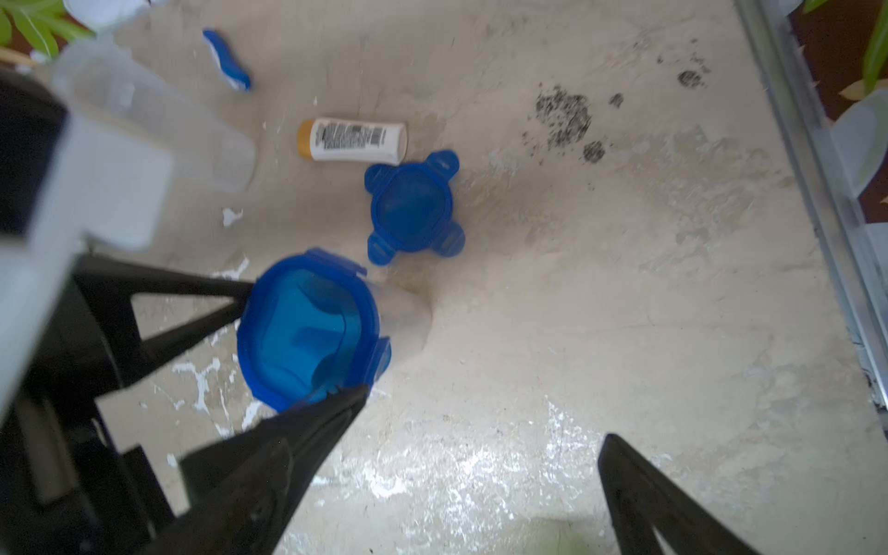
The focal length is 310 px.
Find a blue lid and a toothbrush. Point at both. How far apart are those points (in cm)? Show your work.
Blue lid: pixel (411, 209), depth ≈ 31.5 cm
Toothbrush: pixel (236, 76), depth ≈ 37.8 cm
Difference across the image ≈ 27.3 cm
Depth difference = 37.8 − 31.5 = 6.3 cm
Total distance = √(difference across the image² + depth difference²) = √(27.3² + 6.3²) = 28.0 cm
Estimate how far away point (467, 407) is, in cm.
29.0
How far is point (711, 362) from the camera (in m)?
0.25
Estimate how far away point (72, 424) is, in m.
0.10
